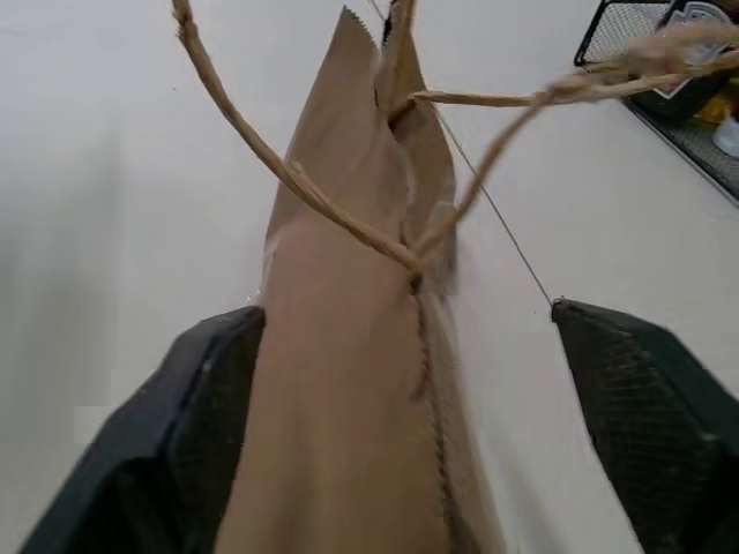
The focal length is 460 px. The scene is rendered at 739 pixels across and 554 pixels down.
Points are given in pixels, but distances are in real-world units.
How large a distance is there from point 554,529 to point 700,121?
0.417m

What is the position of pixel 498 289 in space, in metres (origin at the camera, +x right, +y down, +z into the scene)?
(0.078, 0.007, 0.264)

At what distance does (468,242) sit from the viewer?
28.6 cm

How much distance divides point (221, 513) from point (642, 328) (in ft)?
0.255

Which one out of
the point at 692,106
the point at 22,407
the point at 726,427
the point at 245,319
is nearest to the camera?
the point at 726,427

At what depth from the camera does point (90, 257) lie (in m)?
0.242

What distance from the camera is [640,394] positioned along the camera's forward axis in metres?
0.070

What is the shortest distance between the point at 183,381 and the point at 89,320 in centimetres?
18.4

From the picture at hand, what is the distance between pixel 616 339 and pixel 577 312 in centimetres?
1.6

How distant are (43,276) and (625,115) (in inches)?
18.95

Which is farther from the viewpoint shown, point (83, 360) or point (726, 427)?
point (83, 360)

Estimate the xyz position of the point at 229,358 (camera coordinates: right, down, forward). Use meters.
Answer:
(-0.023, 0.014, 0.078)

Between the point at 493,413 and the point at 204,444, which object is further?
the point at 493,413

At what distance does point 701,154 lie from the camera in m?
0.387

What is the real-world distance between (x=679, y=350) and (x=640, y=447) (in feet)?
0.054

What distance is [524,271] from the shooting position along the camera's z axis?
27.6cm

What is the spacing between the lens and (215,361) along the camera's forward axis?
7.3 cm

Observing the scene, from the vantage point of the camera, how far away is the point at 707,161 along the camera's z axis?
0.381m

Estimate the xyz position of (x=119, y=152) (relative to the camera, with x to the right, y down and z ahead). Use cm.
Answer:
(-16.0, -8.2, 29.7)

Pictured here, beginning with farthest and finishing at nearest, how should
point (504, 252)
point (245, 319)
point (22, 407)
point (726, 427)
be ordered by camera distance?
point (504, 252), point (22, 407), point (245, 319), point (726, 427)

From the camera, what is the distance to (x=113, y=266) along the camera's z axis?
0.787 ft

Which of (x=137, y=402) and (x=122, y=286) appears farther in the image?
(x=122, y=286)

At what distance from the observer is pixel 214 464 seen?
71mm
